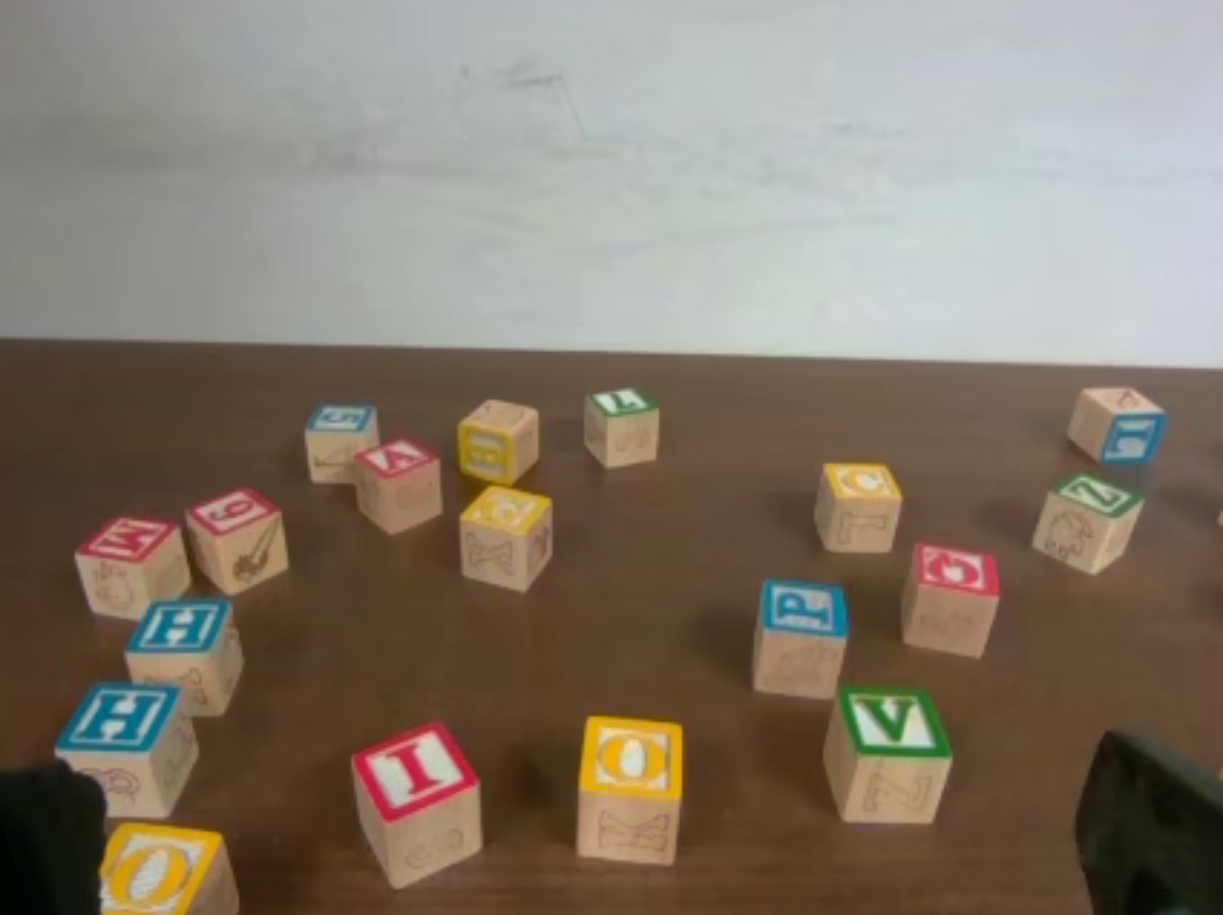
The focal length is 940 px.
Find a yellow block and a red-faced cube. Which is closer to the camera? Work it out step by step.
Yellow block: pixel (634, 746), depth ≈ 28.8 cm
Red-faced cube: pixel (130, 562), depth ≈ 38.1 cm
Comparison: 28.8 < 38.1
Closer: yellow block
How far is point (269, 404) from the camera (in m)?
0.57
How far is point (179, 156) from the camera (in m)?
0.60
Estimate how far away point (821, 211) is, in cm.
59.2
